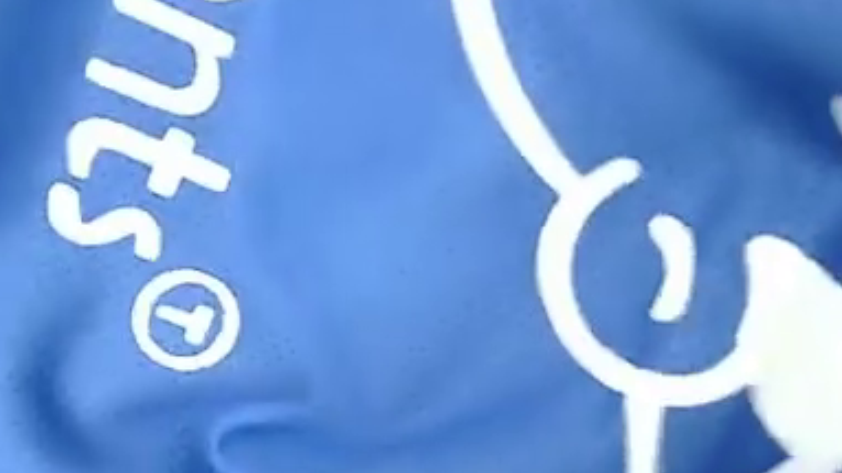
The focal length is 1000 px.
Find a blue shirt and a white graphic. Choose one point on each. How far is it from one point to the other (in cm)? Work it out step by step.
Blue shirt: at (623, 207), depth: about 13.3 cm
White graphic: at (203, 322), depth: about 14.3 cm
Offset across the image: about 6.0 cm
Depth offset = 14.3 - 13.3 = 1.0 cm
Total distance = sqrt(offset across the image^2 + depth offset^2) = sqrt(6.0^2 + 1.0^2) = 6.1 cm
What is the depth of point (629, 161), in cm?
13.2
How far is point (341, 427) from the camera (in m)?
0.141
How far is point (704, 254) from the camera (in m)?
0.132
